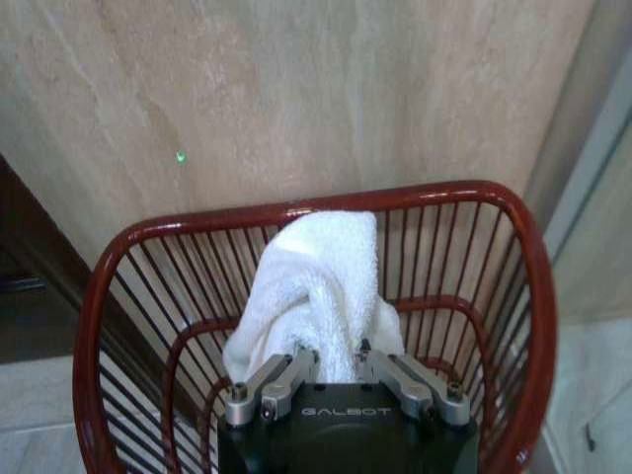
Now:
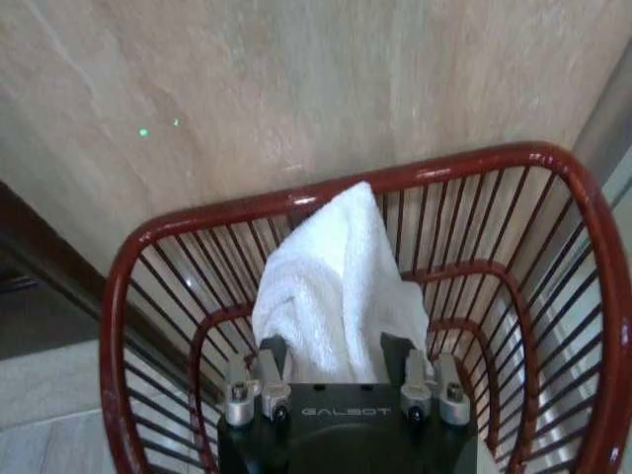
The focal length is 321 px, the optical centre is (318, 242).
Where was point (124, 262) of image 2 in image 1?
[111, 256]
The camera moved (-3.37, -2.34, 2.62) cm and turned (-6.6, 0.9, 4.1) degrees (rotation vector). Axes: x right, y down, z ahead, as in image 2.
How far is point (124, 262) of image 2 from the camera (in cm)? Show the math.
Match in image 1: (111, 256)
Lens distortion: small
With the camera's turn undone = (111, 256) rotated by (6.6, -0.9, -4.1) degrees = (104, 234)
Shift in y = 234 - 262 = -28 px
Pixels from centre = 234 - 242 = -8 px
Depth = (focal length · move down - pixels from centre · move ahead) / shift = (321 · (-2.34) - (-8) · 2.62) / (-28) = (-751.14 - (-20.96)) / (-28) = -730.18 / (-28) = 26.1 cm
